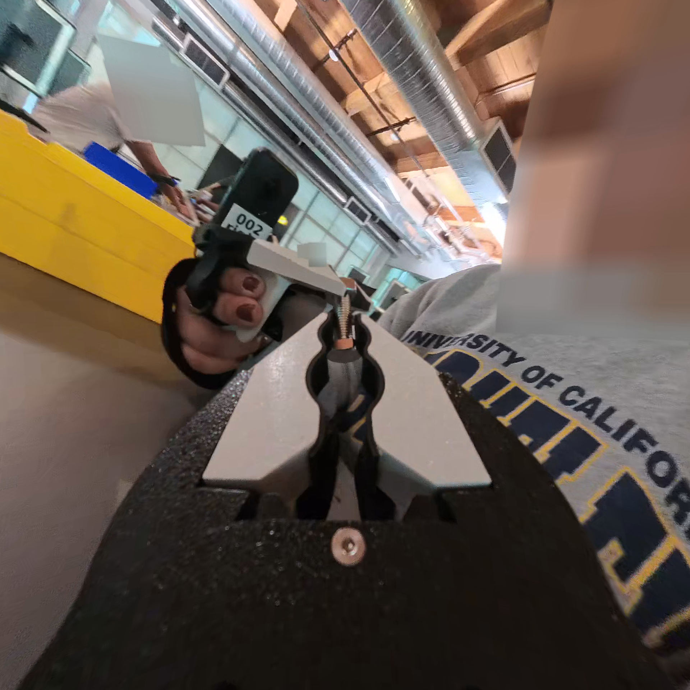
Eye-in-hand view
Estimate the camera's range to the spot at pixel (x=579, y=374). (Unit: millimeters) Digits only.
249
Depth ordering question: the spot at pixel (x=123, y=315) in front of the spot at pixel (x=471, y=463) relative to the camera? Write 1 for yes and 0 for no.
0
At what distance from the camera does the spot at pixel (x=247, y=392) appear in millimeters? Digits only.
87
